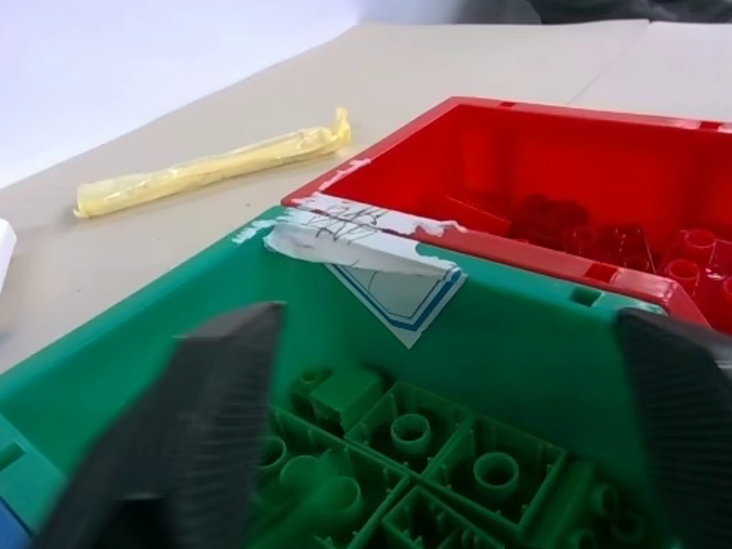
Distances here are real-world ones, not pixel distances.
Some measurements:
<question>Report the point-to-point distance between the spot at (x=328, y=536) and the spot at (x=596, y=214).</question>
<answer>It comes to 0.181 m.</answer>
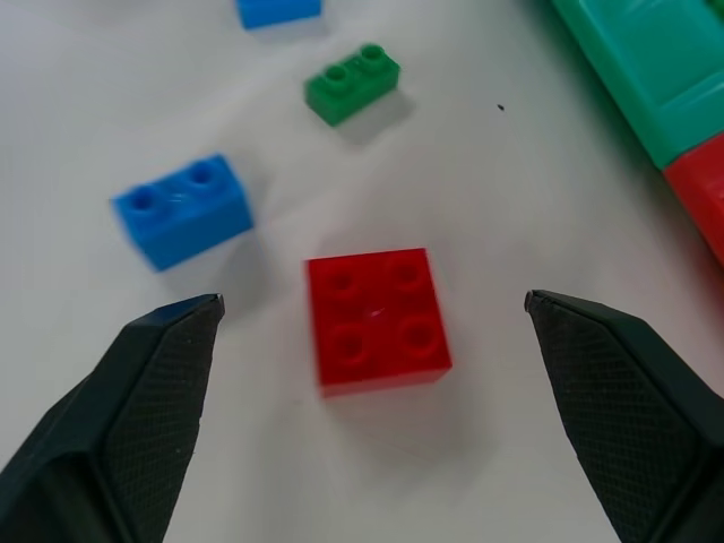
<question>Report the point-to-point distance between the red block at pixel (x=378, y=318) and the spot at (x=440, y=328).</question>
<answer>It comes to 0.016 m.</answer>
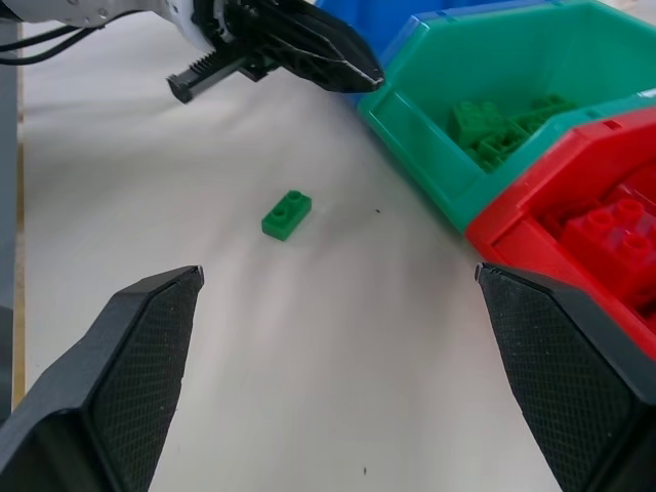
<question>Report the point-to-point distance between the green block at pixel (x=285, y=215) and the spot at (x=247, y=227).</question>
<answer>It comes to 0.027 m.</answer>
